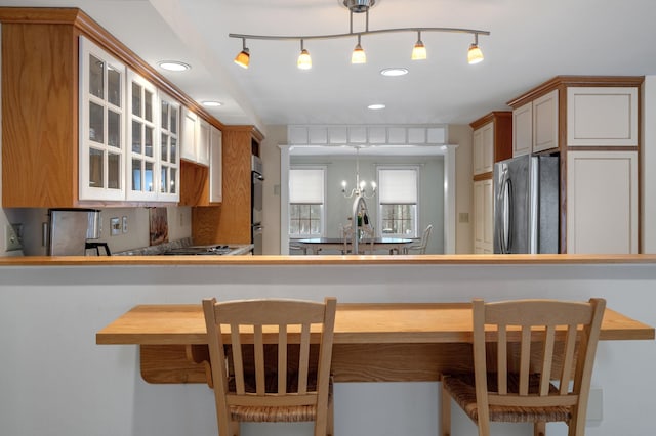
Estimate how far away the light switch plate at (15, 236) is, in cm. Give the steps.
Edges: (13, 223), (13, 251)
Real size ≈ 12.8 cm
Apparent size = 251 - 223 = 28 px
Focal length ≈ 490 px
Distance from the camera = focal length × real size / apparent size = 490 × 12.8 / 28 = 224.0 cm
